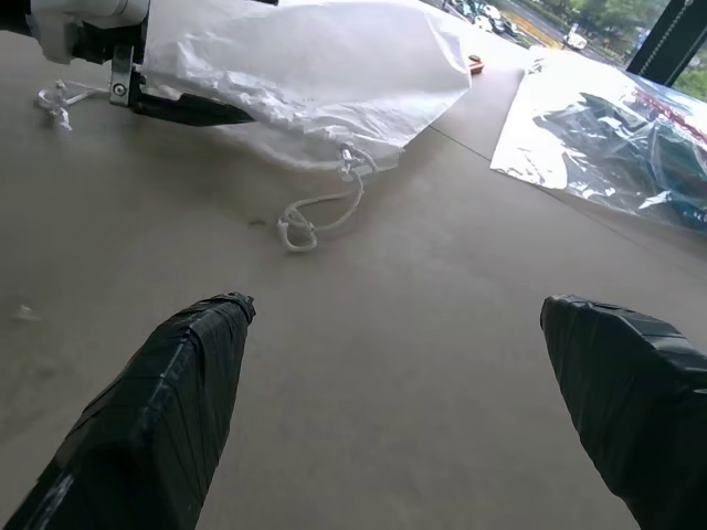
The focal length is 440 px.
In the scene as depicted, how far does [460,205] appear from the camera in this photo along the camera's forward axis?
27.6cm

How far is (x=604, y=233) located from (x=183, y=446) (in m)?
0.313

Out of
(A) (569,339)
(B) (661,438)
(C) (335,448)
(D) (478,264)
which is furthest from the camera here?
(D) (478,264)

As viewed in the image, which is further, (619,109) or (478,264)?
(619,109)

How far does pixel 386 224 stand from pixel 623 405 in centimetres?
17.6

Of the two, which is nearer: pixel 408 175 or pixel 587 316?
pixel 587 316

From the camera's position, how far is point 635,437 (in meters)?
0.068

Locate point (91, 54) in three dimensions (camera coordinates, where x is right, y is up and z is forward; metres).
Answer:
(-0.139, 0.113, 0.233)

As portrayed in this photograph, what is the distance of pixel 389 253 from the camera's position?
22.3 cm

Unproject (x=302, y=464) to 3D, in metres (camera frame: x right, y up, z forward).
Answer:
(-0.015, -0.064, 0.139)

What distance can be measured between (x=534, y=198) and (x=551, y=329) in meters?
0.239

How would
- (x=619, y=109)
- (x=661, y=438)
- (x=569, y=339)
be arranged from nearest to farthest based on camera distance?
(x=661, y=438), (x=569, y=339), (x=619, y=109)

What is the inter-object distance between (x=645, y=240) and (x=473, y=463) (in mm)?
244

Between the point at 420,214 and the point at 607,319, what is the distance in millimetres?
181

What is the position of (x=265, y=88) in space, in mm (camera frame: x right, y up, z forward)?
(-48, 103, 255)

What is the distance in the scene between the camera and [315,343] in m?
0.175

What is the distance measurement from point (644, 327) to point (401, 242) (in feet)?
0.535

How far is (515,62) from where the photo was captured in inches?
21.74

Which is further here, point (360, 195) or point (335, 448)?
point (360, 195)

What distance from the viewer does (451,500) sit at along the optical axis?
0.140 metres

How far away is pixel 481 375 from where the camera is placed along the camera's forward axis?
178 mm

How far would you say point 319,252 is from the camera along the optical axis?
0.214 meters

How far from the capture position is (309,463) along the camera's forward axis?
0.140m
